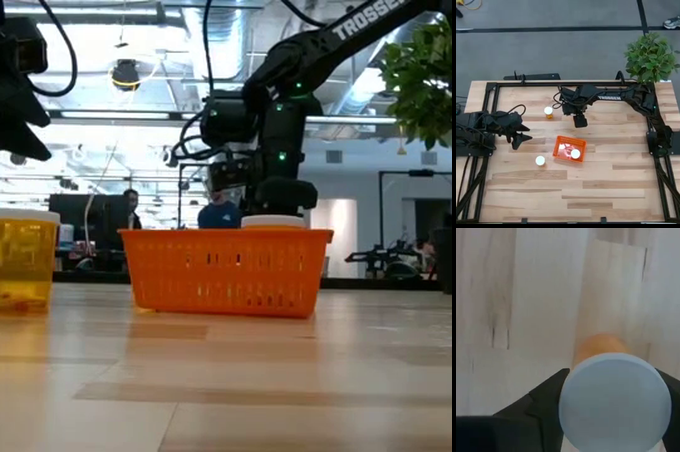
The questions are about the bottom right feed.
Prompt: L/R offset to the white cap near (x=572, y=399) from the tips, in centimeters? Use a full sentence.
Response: The lateral move that lines the hand up with the white cap near (x=572, y=399) is 1.7cm to the left.

